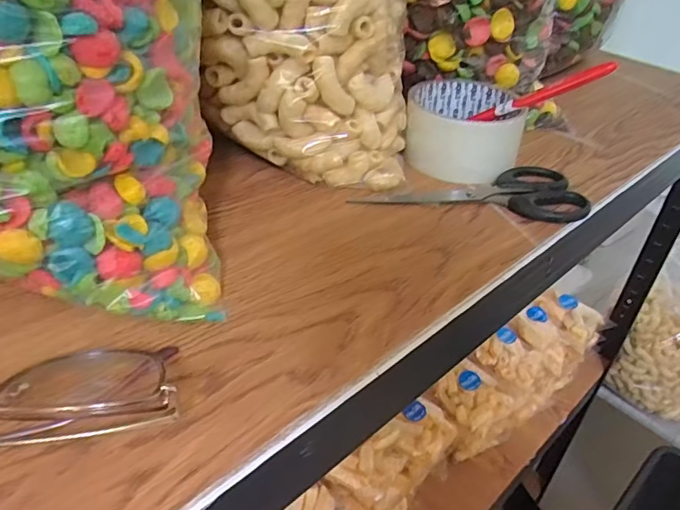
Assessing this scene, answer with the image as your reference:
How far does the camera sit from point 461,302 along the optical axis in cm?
26.6

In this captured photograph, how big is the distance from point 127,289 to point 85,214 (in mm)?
36

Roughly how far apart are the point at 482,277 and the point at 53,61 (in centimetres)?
21.0

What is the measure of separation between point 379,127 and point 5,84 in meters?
0.211

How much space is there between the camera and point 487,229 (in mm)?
317

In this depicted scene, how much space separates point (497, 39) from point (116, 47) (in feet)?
0.918

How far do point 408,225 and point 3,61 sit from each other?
20.6 cm

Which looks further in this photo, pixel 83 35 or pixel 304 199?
pixel 304 199

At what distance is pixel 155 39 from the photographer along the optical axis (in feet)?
0.724

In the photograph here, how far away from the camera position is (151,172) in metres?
0.241

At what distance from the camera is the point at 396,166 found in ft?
1.153

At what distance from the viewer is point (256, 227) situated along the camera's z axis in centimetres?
30.7

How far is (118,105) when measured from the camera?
213 millimetres

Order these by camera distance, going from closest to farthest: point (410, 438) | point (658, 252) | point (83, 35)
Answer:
point (83, 35), point (410, 438), point (658, 252)

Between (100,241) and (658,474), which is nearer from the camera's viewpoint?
(100,241)

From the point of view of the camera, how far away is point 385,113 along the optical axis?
346mm

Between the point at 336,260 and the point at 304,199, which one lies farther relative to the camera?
the point at 304,199

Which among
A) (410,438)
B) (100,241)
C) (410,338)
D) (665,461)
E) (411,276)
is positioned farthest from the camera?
(665,461)

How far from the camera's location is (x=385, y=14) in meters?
0.317

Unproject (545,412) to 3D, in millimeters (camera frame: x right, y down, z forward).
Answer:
(291, 223, 738)

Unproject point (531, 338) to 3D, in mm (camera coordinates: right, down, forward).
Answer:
(256, 112, 699)

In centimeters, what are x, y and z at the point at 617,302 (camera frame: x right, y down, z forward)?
(41.8, 7.1, 77.7)

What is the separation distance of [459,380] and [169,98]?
0.552m
